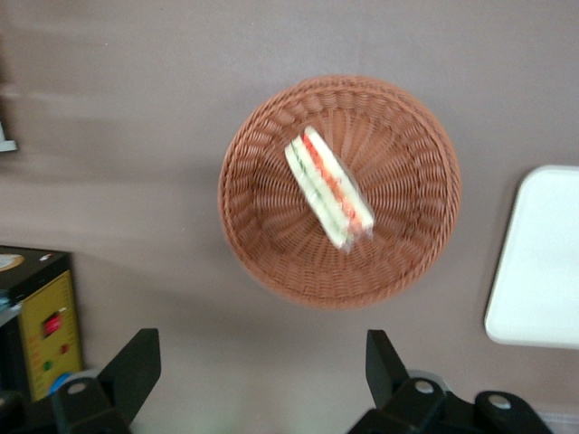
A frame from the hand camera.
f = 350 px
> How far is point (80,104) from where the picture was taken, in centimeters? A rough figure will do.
About 46 cm.
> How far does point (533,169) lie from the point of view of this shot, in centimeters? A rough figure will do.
About 46 cm.
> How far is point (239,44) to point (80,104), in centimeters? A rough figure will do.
About 22 cm.
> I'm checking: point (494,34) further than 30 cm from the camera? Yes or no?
Yes.
